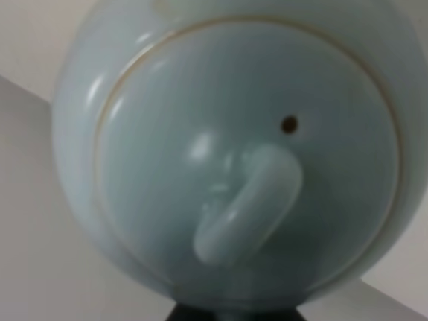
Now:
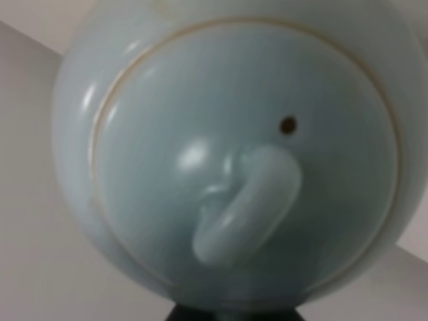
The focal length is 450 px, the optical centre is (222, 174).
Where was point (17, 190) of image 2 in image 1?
out of view
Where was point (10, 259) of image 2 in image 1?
out of view
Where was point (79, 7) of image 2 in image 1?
[34, 40]
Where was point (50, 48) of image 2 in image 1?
[5, 77]
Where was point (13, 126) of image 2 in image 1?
out of view
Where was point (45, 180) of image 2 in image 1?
out of view
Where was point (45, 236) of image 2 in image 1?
out of view
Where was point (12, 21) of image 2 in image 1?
out of view
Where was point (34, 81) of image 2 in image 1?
out of view
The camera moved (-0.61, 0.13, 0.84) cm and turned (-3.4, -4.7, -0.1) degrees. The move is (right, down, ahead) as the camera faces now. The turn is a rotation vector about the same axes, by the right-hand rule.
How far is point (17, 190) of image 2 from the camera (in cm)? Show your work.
Match in image 1: out of view, so can't triangulate
Depth by eye: about 40.3 cm
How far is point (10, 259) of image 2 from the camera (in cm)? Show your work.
Match in image 1: out of view, so can't triangulate
Depth by eye: about 38.9 cm
